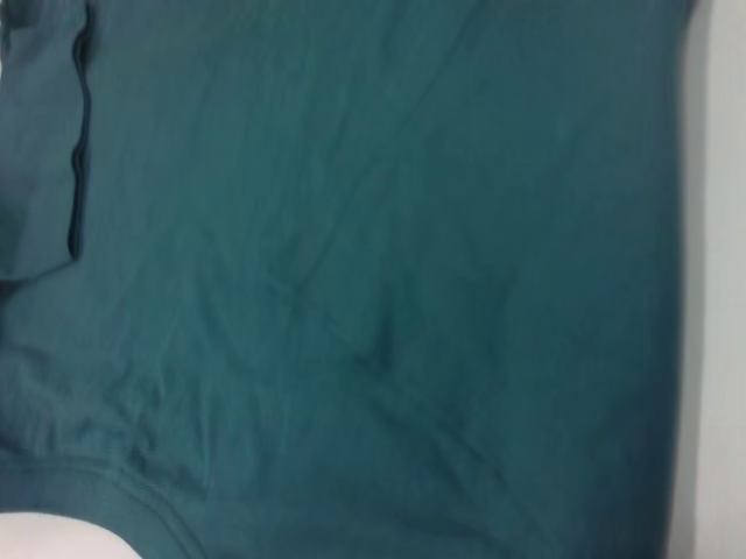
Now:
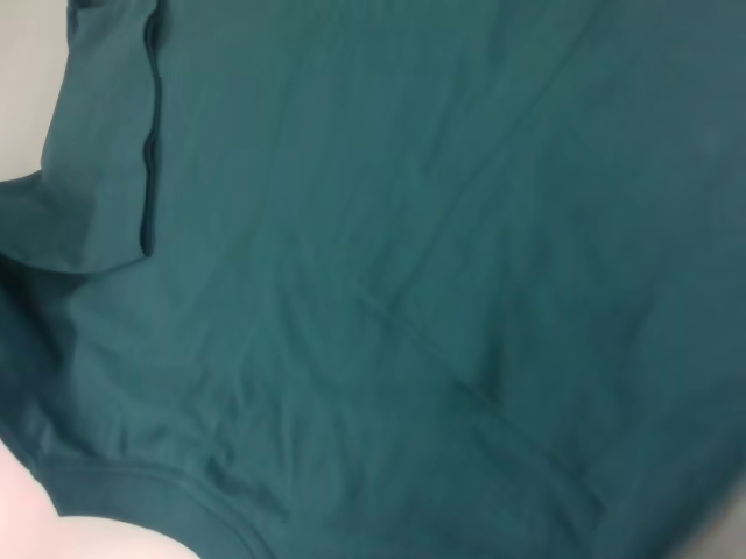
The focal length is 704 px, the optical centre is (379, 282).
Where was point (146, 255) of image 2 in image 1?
[74, 258]
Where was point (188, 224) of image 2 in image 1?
[114, 227]
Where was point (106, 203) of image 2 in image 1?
[37, 211]
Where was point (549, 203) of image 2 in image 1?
[433, 188]
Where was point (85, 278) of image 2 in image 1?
[19, 285]
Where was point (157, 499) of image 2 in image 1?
[84, 490]
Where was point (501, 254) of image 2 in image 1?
[393, 236]
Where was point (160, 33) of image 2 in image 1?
[89, 49]
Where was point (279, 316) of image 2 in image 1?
[197, 307]
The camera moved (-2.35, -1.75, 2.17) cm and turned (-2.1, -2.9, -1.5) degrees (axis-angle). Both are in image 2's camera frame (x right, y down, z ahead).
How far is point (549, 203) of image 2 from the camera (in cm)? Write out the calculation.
Same point in image 1: (433, 188)
Lens distortion: small
Corrected for the turn = (433, 188) rotated by (2.1, 2.9, 1.5) degrees = (472, 163)
Parallax in x = 472 - 549 = -77 px
Pixels from centre = 472 - 379 = 93 px
Depth = (focal length × move right - pixels from centre × move ahead) / parallax = (704 × (-2.35) - 93 × 2.17) / (-77) = (-1654.4 - 201.81) / (-77) = -1856.21 / (-77) = 24.1 cm
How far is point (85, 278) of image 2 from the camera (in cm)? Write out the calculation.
Same point in image 1: (19, 285)
Lens distortion: small
Corrected for the turn = (19, 285) rotated by (2.1, 2.9, 1.5) degrees = (63, 251)
Parallax in y = 251 - 278 = -27 px
Pixels from centre = 251 - 282 = -31 px
Depth = (focal length × move down - pixels from centre × move ahead) / parallax = (704 × (-1.75) - (-31) × 2.17) / (-27) = (-1232 - (-67.27)) / (-27) = -1164.73 / (-27) = 43.1 cm
